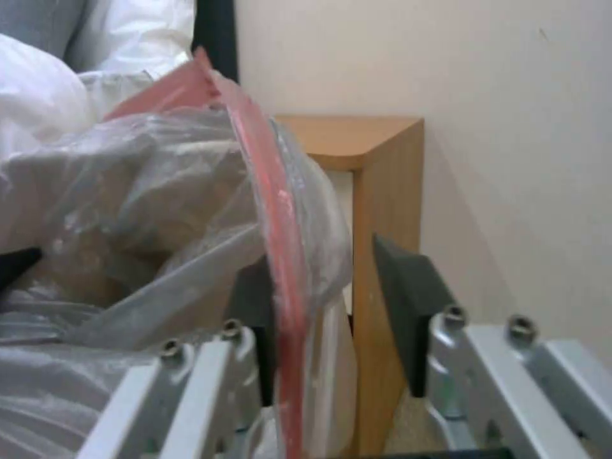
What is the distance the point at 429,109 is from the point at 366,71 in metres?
0.143

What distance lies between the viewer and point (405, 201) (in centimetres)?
52.8

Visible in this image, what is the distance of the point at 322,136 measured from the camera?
1.554 feet

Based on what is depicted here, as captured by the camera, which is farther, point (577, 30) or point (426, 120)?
point (426, 120)

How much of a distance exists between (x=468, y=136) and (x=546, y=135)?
0.389 ft

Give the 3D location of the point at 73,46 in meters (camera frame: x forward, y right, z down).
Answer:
(0.619, -0.472, -0.279)

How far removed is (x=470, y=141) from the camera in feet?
1.906

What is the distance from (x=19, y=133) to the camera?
32.1cm

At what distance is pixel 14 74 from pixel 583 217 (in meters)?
0.834

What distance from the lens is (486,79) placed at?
1.786 feet

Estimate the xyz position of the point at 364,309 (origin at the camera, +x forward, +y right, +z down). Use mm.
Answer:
(416, 77, 79)

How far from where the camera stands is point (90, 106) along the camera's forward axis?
46.2 centimetres

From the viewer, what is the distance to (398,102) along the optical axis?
63.0cm

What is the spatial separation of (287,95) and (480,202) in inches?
18.24

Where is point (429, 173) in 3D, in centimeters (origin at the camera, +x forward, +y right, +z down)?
(63.3, 25.0, -8.9)

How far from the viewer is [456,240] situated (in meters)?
0.638

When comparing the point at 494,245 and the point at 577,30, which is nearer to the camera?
the point at 577,30

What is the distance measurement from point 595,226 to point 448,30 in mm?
354

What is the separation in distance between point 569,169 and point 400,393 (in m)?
0.459

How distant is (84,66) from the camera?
2.097ft
